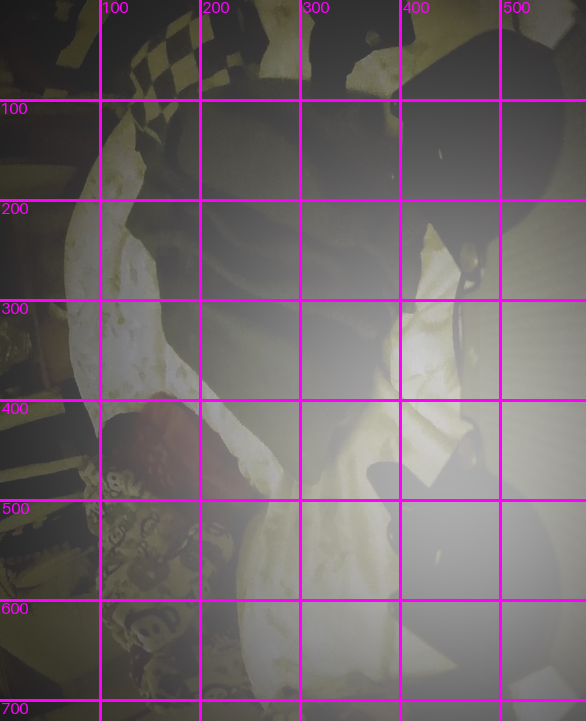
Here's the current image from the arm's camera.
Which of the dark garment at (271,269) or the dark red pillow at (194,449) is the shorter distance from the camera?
dark garment
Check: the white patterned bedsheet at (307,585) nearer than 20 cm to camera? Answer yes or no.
No
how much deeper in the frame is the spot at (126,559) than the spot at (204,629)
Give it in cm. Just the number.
10.4
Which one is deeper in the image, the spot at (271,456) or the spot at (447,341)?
spot at (271,456)
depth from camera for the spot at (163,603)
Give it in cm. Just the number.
35.6
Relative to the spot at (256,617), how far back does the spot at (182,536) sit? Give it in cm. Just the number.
20.8
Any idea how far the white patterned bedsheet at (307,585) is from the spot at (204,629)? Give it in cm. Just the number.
25.9
